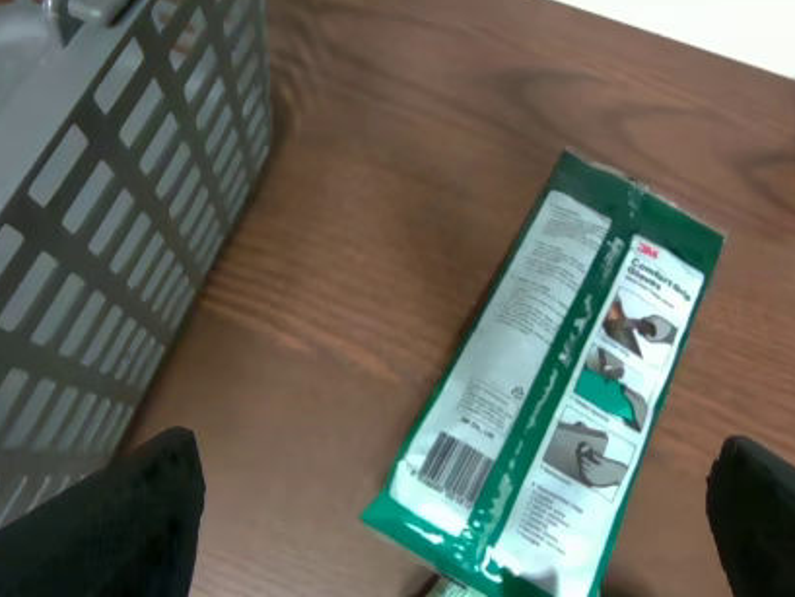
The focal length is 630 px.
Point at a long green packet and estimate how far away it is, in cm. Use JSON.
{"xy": [502, 498], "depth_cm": 36.1}
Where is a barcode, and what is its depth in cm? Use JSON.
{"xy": [453, 471], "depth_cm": 36.3}
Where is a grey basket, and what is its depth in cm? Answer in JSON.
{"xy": [35, 275], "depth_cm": 20.0}
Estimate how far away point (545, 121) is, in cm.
49.8
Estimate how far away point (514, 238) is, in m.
0.458
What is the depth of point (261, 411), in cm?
39.5
